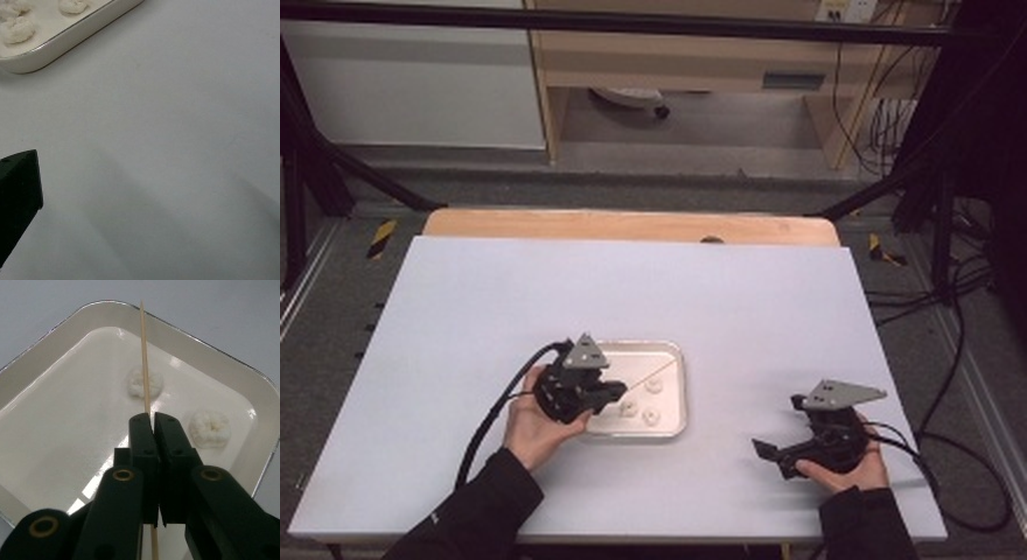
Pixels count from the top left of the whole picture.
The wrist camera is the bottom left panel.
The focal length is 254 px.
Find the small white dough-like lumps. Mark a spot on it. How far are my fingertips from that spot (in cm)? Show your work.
Where the fingertips would meet: pixel (146, 437), depth: about 11.4 cm
Small white dough-like lumps: pixel (209, 427), depth: about 14.6 cm
Forward = object depth - fingertip depth = 14.6 - 11.4 = 3.2 cm
Right of the fingertips: about 3.9 cm
Down from the fingertips: about -0.3 cm
Straight-line distance = sqrt(forward^2 + right^2 + down^2) = sqrt(3.2^2 + 3.9^2 + (-0.3)^2) = 5.1 cm
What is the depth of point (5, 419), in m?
0.150
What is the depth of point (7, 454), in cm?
14.0
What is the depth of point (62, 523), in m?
0.057
